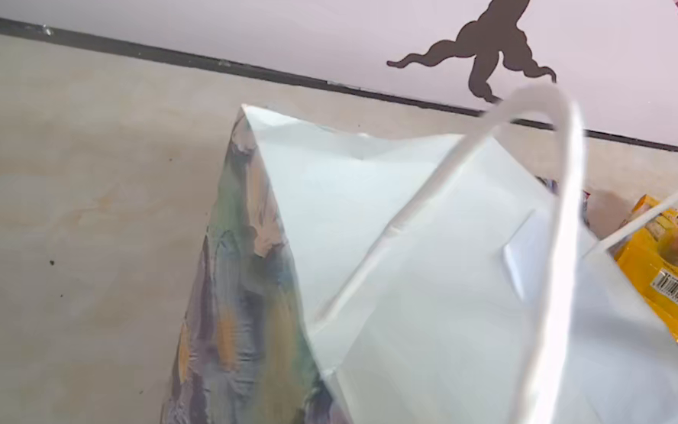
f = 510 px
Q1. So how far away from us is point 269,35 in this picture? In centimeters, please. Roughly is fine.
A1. 64 centimeters

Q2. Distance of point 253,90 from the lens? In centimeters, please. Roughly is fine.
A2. 62 centimeters

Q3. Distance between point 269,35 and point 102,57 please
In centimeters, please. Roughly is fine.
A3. 17 centimeters

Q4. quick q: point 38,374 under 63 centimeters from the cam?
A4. yes

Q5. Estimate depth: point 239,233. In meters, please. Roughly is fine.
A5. 0.19 meters

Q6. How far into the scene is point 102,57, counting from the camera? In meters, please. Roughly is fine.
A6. 0.61 meters

